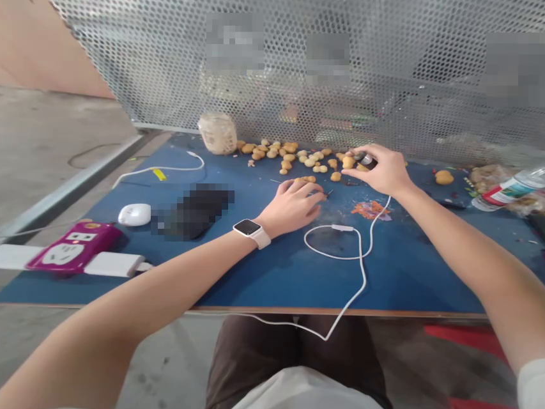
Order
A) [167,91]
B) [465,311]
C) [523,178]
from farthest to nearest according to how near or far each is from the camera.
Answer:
[167,91]
[523,178]
[465,311]

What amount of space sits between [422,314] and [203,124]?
67.1 cm

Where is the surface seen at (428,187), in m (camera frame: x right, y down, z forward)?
(0.460, -0.066, 0.532)

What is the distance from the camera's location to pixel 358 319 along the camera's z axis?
49.2 cm

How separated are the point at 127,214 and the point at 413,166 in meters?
0.79

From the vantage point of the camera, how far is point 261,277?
319 mm

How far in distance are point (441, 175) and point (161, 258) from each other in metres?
0.75

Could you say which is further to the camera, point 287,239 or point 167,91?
point 167,91

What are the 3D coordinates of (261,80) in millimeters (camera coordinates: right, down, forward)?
(-25, -450, 578)

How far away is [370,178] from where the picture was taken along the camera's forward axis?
1.160ft

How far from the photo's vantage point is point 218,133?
515 mm

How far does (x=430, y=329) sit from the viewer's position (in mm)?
861

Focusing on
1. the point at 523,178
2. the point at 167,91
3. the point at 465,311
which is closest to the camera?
the point at 465,311

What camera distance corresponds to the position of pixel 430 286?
0.30 m

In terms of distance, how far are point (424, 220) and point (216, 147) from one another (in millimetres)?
520

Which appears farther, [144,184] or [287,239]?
[144,184]

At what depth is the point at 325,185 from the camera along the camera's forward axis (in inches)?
19.85

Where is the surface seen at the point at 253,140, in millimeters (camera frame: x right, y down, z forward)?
(-53, -257, 628)

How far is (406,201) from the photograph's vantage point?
31.8 centimetres

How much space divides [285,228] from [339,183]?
0.862 ft

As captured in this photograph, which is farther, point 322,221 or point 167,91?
point 167,91

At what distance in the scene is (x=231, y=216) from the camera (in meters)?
0.42

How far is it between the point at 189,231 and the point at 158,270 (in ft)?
0.43
